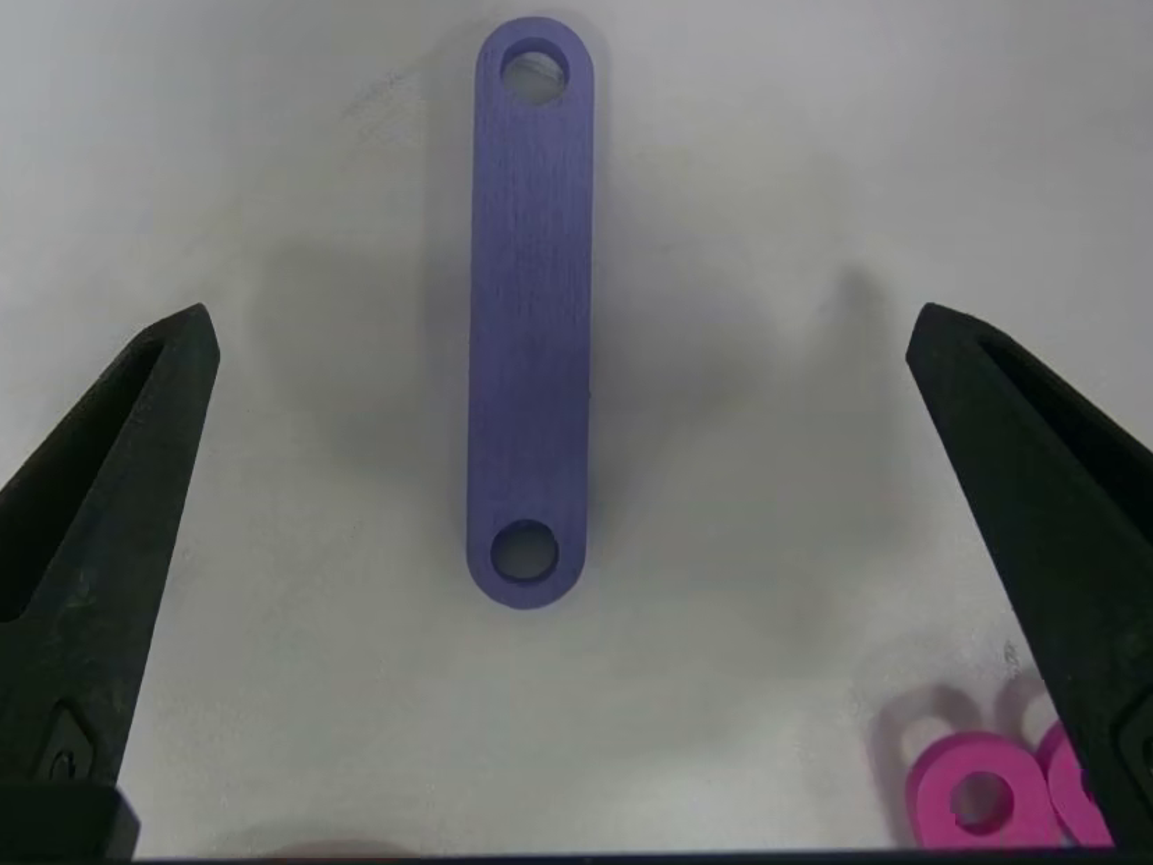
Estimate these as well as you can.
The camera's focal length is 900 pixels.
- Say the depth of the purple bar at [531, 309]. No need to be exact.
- Estimated at 13 cm.
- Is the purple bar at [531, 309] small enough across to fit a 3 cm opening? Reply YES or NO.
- YES
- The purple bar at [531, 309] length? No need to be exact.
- Roughly 9 cm.
